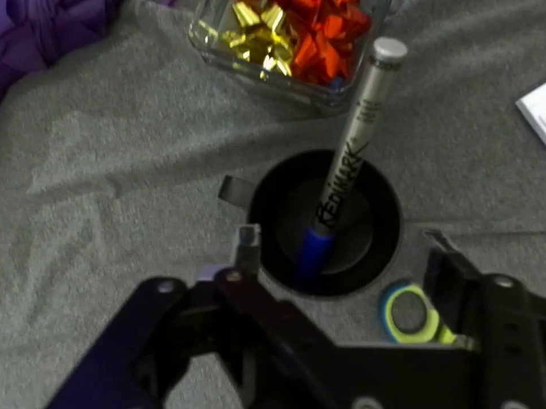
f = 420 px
- distance camera to the cup located at <387, 222> (mm): 262
- more remote of the point at <140, 195> and the point at <121, 314>: point at <140, 195>
- depth to the point at <22, 27> (mm): 311
- 3D dist the point at <140, 195> to the cup located at <387, 222> (mm): 207
- proximity winner the point at <365, 207> vs the point at <182, 33>: point at <365, 207>
